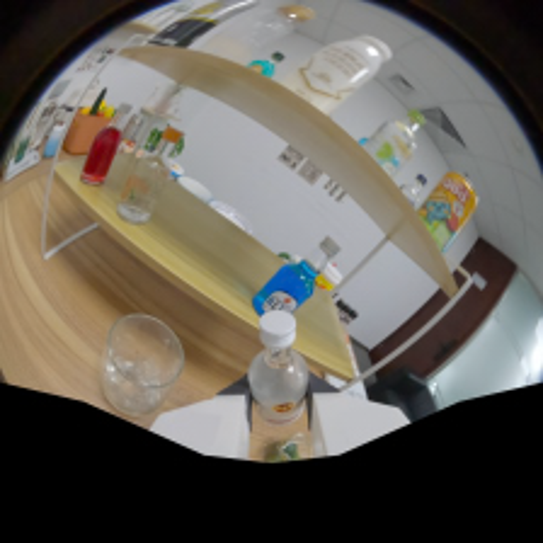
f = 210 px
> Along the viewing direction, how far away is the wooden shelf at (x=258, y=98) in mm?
130 mm
